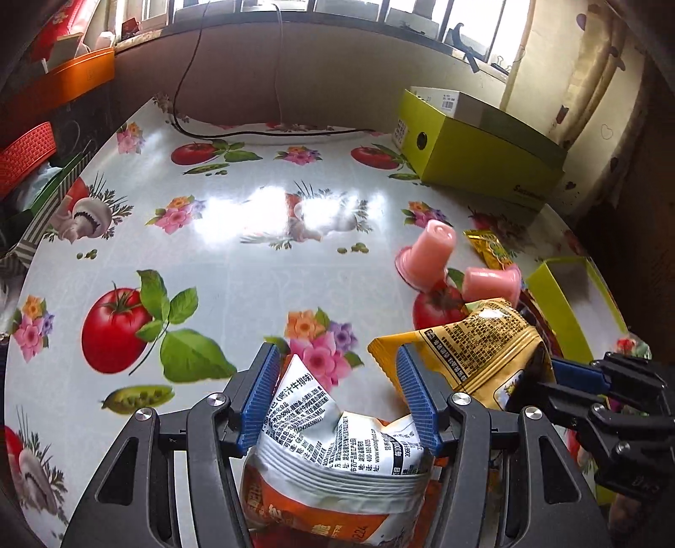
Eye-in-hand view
Which sits in front relative to the camera, the spot at (240, 417) or the yellow bag at (477, 346)?
Answer: the spot at (240, 417)
So how far away from us is the spot at (251, 116) in this picture? Write numbers in words.
Answer: seventeen inches
Measure how far the spot at (265, 146) and the spot at (381, 245) are from each other. Write numbers in words.
Answer: nine inches
Out of the white-and-orange snack bag at (338, 443) and the spot at (465, 140), which is closer in?
Answer: the white-and-orange snack bag at (338, 443)
Tell me the distance between the camera and the spot at (265, 146). Write numbers in words.
Answer: twelve inches
